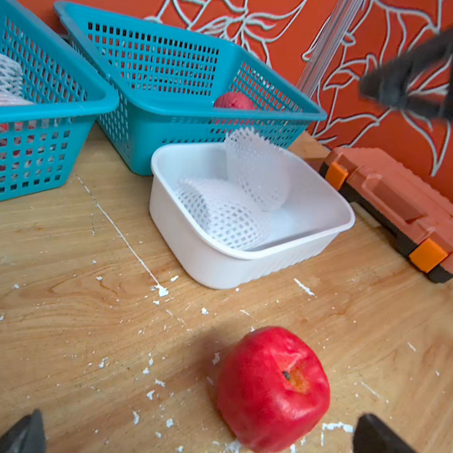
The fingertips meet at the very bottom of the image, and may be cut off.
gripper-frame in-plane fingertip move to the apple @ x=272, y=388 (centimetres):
4.3 right; 7.0 down
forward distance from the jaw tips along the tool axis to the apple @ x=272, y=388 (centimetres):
7.5
